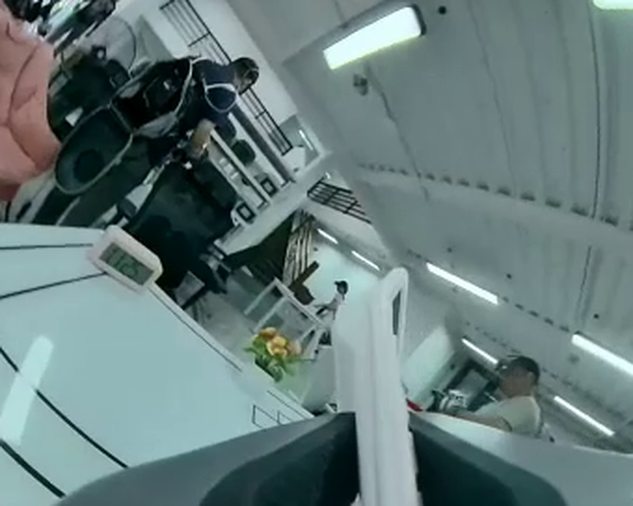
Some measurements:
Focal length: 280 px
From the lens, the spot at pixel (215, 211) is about 66.4 inches away.
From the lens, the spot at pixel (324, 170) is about 162.4 inches away.
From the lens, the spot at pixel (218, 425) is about 16.4 inches away.
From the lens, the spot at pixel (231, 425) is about 17.4 inches away.
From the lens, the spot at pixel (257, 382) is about 22.9 inches away.
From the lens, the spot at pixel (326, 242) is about 211.7 inches away.
